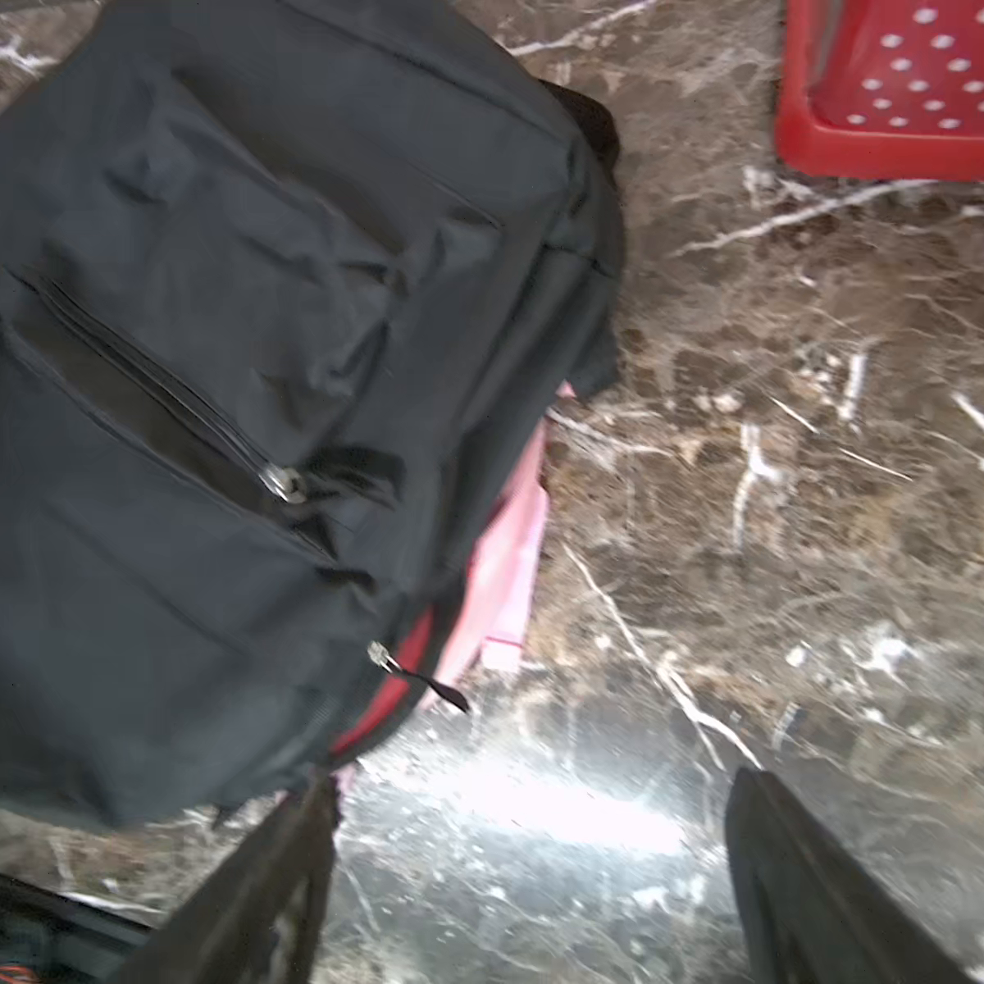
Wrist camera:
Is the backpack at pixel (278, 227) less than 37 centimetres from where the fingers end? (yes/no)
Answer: yes
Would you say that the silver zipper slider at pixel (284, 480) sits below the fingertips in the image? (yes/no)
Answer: no
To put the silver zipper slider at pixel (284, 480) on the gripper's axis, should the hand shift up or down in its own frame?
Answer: down
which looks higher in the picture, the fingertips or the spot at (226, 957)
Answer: the fingertips
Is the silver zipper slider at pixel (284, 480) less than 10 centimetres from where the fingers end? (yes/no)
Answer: no
